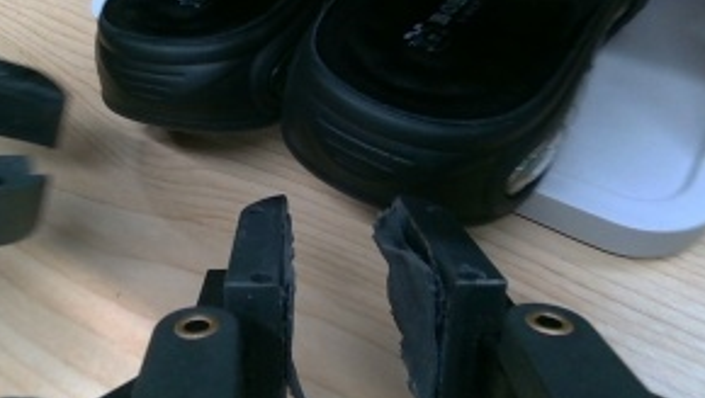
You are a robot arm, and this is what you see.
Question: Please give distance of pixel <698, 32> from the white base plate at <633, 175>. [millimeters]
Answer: about 64 mm

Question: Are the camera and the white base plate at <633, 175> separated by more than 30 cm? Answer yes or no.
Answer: no

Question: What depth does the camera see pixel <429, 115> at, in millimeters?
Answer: about 120 mm

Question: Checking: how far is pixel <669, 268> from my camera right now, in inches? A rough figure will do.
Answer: about 6 in

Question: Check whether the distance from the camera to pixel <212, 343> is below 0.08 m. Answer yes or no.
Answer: yes

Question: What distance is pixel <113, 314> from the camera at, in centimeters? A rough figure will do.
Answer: about 15 cm

